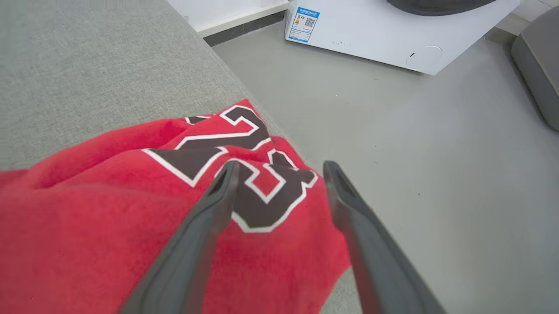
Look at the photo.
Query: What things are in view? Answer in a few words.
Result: Red cloth, grey surface, floor, white box-like object, gripper fingers
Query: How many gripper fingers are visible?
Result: There are two gripper fingers visible.
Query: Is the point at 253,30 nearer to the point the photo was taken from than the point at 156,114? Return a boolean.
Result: false
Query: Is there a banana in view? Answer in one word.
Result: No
